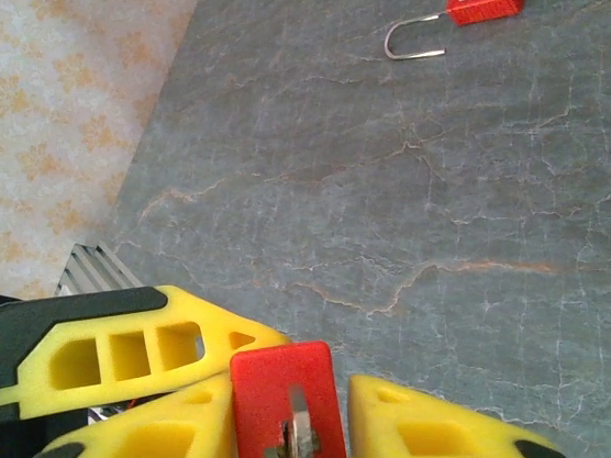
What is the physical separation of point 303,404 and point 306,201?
1.003 feet

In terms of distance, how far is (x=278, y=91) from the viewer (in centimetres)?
44.1

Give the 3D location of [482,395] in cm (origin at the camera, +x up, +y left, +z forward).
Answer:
(-9.6, -10.2, 24.6)

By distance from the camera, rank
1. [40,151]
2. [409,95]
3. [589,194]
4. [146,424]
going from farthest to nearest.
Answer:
[40,151], [409,95], [589,194], [146,424]

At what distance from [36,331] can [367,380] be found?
0.246 ft

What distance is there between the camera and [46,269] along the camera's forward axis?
67.5 centimetres

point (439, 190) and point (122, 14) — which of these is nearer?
point (439, 190)

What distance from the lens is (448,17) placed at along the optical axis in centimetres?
32.7

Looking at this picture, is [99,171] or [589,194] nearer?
[589,194]

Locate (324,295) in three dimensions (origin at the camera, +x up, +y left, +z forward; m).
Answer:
(-0.053, -0.015, 0.338)

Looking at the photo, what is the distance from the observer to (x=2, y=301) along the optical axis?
12.3 centimetres

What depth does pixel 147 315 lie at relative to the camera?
10.4 centimetres

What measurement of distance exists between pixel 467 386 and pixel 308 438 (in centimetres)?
21.2

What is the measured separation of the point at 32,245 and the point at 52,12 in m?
0.338

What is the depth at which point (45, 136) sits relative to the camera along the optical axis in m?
0.616

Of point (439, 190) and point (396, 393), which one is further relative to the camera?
point (439, 190)

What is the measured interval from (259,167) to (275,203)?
5.0 cm

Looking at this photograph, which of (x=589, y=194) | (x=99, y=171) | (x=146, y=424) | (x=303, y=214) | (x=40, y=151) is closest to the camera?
(x=146, y=424)

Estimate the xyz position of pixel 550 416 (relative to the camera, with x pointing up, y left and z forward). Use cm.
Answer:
(-9.8, -12.7, 22.3)

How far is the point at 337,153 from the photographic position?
36.6 cm

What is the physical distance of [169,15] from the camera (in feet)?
2.213

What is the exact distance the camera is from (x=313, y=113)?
1.306ft

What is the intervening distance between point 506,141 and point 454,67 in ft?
0.246
